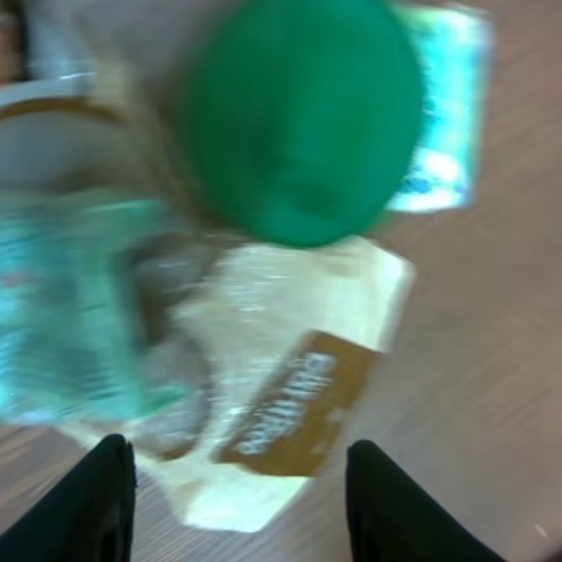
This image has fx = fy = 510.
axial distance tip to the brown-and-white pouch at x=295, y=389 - 4 inches.
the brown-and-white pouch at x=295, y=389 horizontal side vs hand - Right.
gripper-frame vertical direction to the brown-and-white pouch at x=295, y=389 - Down.
